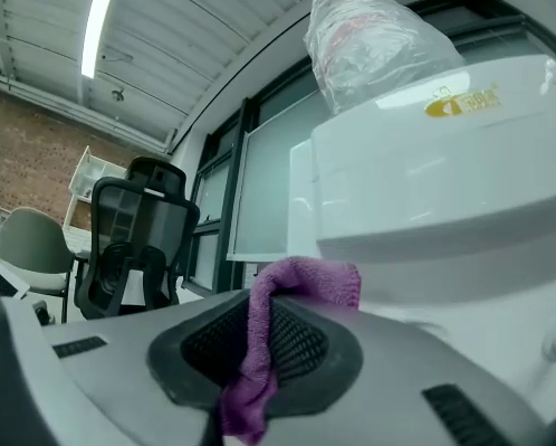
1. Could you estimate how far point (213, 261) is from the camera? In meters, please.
About 1.591 m.
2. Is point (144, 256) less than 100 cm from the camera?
Yes.
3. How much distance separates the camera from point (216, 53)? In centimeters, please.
About 125.3 cm.
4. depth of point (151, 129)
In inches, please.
About 86.4 in.
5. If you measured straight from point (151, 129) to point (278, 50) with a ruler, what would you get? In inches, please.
About 97.9 in.
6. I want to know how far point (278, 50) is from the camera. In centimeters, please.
About 113.5 cm.
